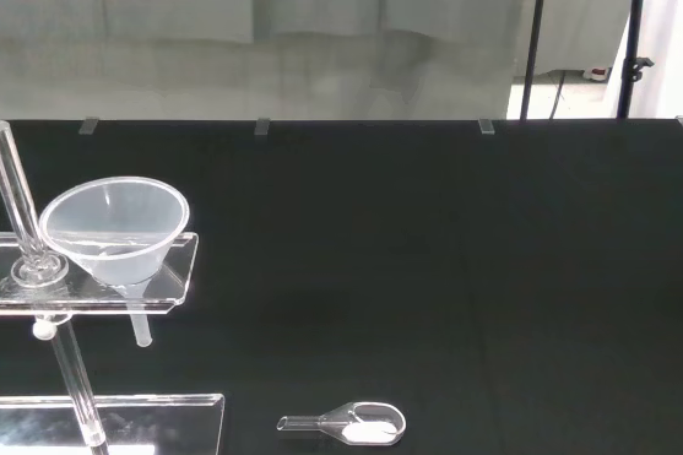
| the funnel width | 7 cm |
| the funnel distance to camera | 49 cm |
